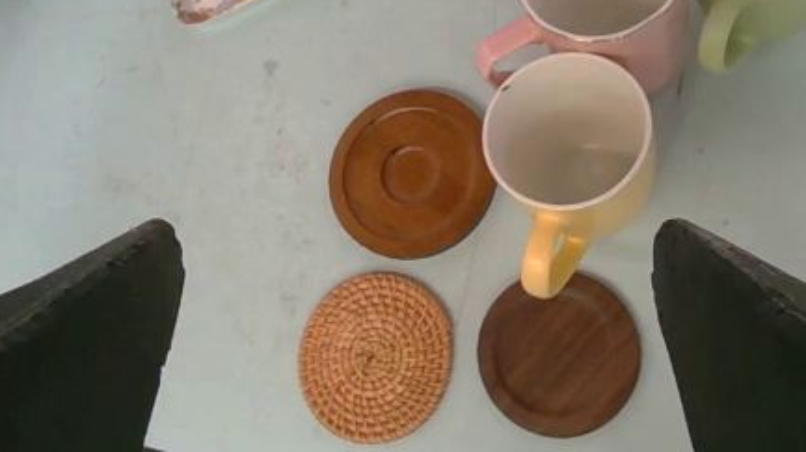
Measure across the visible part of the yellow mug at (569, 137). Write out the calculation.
True span ≈ 9.3 cm
Endpoints: (547, 57), (597, 238)
Apparent span = √((597 − 547)² + (238 − 57)²) = 188 px
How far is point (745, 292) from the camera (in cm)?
10.7
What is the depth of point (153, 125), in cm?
59.7
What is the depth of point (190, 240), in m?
0.552
